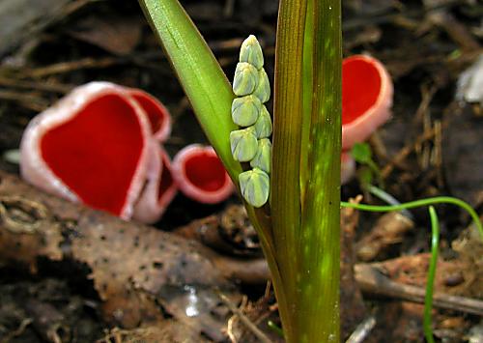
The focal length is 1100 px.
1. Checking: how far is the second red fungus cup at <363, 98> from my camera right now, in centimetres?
29.9
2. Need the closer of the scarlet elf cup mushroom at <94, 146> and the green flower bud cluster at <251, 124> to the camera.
green flower bud cluster
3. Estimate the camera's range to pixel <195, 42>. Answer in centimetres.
21.2
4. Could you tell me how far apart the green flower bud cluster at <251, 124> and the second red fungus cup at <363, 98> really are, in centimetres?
9.5
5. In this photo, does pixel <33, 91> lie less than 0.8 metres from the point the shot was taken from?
yes
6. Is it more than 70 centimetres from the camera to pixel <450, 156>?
no
